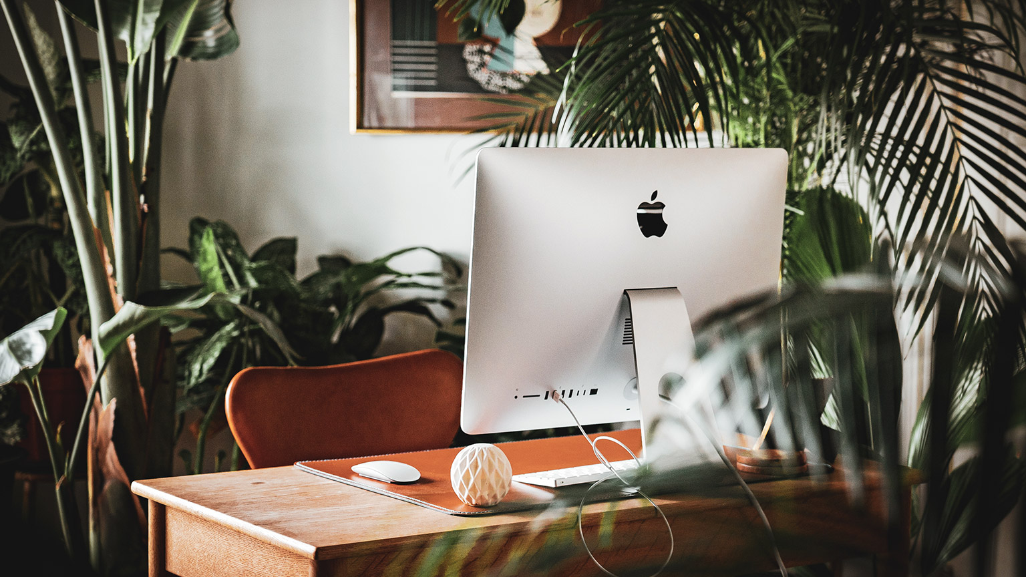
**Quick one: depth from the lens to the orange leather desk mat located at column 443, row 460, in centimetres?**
244 centimetres

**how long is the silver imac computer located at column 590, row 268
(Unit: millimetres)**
623 millimetres

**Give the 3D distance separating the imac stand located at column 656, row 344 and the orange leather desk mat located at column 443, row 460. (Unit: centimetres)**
50 centimetres

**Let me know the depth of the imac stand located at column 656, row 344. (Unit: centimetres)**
217 centimetres

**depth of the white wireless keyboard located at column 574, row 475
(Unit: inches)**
88 inches

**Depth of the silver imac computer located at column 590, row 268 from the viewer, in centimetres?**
214 centimetres

